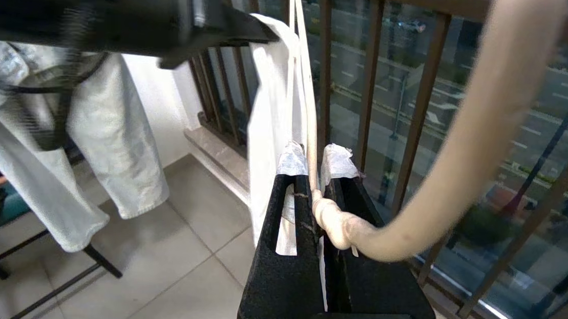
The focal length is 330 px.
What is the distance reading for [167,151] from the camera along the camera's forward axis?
1671 mm

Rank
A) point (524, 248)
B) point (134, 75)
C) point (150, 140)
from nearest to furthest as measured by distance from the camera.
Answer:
point (524, 248), point (150, 140), point (134, 75)

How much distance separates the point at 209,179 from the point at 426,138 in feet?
3.965

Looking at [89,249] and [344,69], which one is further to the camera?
[89,249]

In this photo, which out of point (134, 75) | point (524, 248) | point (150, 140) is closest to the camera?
point (524, 248)

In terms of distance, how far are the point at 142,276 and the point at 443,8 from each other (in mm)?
1411

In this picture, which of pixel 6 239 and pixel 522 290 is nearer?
pixel 522 290

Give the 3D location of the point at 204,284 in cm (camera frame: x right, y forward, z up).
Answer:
(-31.7, 130.9, -50.1)

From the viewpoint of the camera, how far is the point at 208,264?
136.5 cm

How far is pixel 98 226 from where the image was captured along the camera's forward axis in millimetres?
1088

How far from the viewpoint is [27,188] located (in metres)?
0.862

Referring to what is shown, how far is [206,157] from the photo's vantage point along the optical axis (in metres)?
1.591

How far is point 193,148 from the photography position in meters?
1.680

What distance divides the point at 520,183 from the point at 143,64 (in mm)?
1333

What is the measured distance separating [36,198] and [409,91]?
3.194 feet

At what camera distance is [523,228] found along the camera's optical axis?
23.51 inches

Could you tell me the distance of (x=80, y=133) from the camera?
0.910 m

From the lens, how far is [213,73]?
1321mm

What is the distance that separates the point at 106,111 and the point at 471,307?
104.8cm

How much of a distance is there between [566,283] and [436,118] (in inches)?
15.19

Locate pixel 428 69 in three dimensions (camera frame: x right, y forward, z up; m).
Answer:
(0.254, 0.577, 0.158)

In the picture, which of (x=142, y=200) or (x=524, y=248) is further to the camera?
(x=142, y=200)

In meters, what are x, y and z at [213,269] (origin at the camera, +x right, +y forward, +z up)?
(-0.289, 1.346, -0.451)
